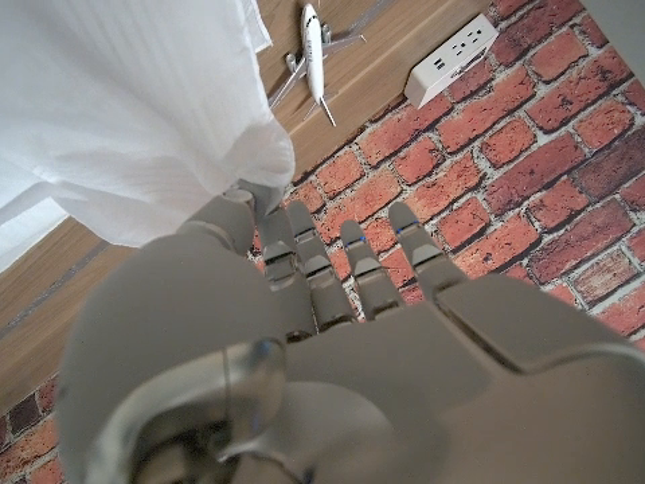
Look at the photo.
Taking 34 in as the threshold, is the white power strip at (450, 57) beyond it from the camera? no
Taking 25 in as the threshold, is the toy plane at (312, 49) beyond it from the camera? no
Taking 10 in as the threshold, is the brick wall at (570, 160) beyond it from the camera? yes
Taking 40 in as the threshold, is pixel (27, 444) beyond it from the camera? no
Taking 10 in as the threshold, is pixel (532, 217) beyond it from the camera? yes
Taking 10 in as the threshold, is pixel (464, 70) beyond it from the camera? yes
